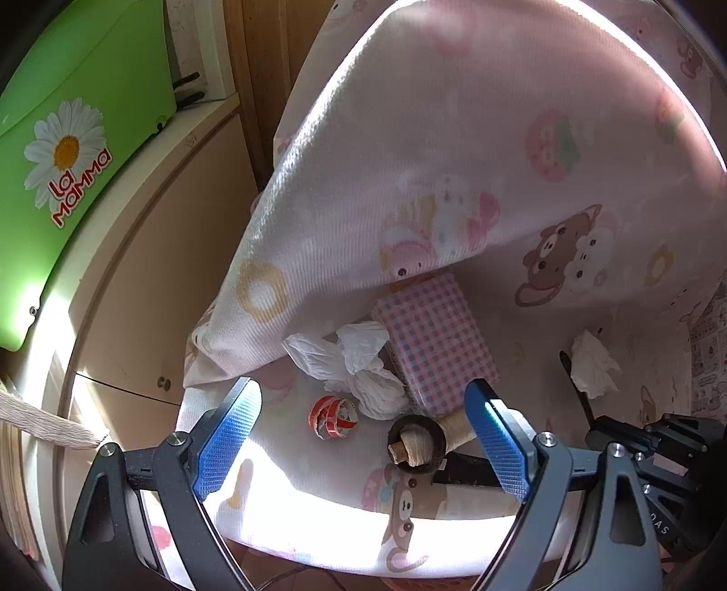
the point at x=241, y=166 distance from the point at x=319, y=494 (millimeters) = 486
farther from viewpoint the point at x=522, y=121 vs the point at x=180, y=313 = point at x=180, y=313
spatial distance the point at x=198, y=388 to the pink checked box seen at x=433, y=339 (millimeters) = 151
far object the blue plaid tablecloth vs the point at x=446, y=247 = Not in view.
